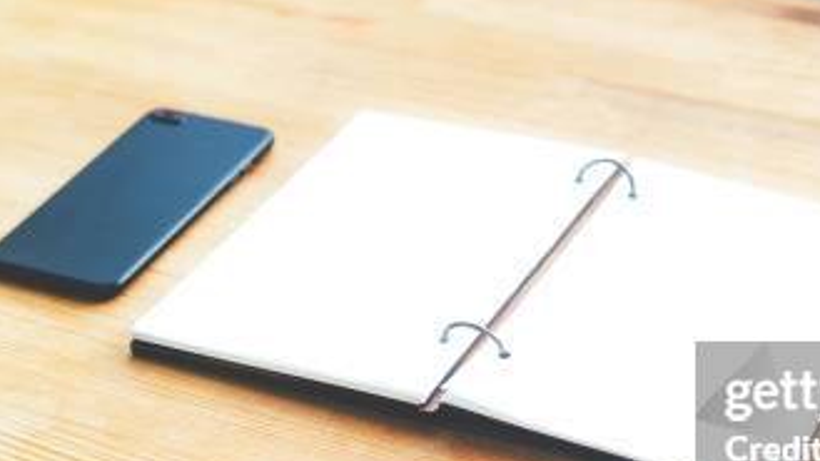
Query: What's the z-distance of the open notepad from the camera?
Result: 4.0 feet
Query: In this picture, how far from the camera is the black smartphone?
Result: 4.3 feet
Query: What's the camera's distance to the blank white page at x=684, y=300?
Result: 4.0 feet
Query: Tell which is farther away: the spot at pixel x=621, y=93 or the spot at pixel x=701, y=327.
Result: The spot at pixel x=621, y=93
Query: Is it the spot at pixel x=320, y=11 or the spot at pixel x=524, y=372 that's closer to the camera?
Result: The spot at pixel x=524, y=372
